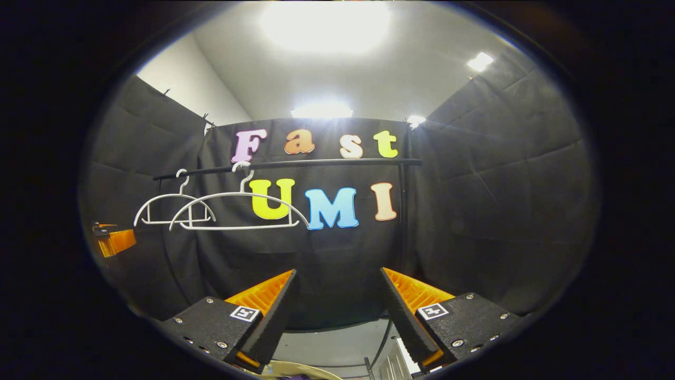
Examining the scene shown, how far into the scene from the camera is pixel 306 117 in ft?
4.081

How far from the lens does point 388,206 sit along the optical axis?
1120 mm

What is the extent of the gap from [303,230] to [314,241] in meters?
0.101

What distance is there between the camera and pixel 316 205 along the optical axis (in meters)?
1.086

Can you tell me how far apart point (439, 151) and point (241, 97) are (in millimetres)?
2940

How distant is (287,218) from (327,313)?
84.5 cm

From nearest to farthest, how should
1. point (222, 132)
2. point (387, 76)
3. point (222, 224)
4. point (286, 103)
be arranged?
point (222, 224)
point (222, 132)
point (387, 76)
point (286, 103)

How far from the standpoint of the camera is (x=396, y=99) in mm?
2414

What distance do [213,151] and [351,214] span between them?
121.6 cm

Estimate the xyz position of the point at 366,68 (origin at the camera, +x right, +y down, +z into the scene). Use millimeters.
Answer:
(386, -1974, 1713)

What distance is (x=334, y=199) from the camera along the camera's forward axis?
3.642ft

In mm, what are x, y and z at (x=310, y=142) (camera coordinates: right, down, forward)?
(-210, -432, 1194)

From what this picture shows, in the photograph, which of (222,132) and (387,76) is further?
(387,76)

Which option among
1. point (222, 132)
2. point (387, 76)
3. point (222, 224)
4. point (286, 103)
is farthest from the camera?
point (286, 103)

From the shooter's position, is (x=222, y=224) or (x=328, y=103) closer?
(x=222, y=224)

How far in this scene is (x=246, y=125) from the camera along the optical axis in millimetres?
1150

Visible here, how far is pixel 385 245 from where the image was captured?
1.075m

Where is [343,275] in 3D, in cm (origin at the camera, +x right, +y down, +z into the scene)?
(3.0, 61.5, 100.2)

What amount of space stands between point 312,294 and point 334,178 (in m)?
0.923

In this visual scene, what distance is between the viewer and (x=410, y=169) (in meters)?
1.156

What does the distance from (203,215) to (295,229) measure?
27.20 inches

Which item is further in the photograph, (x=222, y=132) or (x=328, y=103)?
(x=328, y=103)

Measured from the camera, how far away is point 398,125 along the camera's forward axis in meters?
1.289
